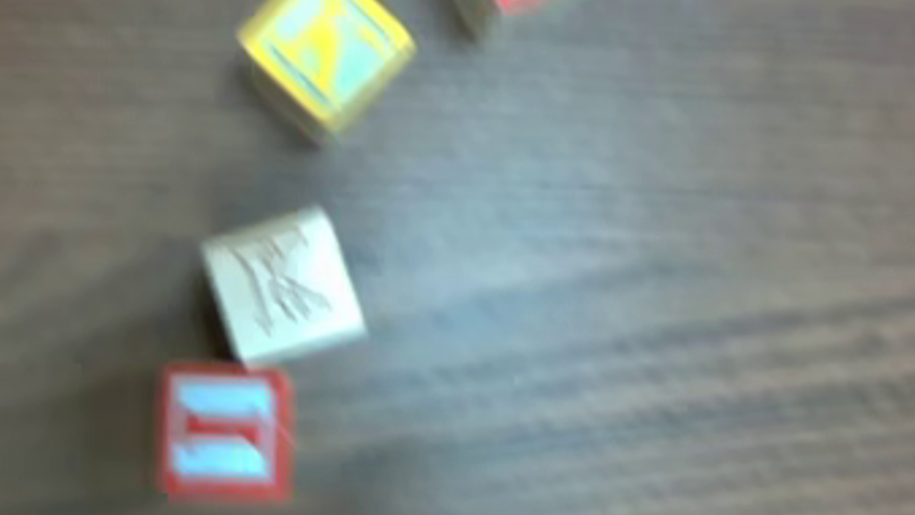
> is the whitish block located at (277, 266) thinner than 1 cm across
Answer yes or no.
no
> is the red-bordered block located at (223, 402) thinner than 5.2 cm across
Answer yes or no.
yes
> How far into the scene is the yellow cube located at (326, 44), counting from the camera?
~20.4 cm
> What's the depth of the red-bordered block located at (223, 402) in this frame?
~20.3 cm
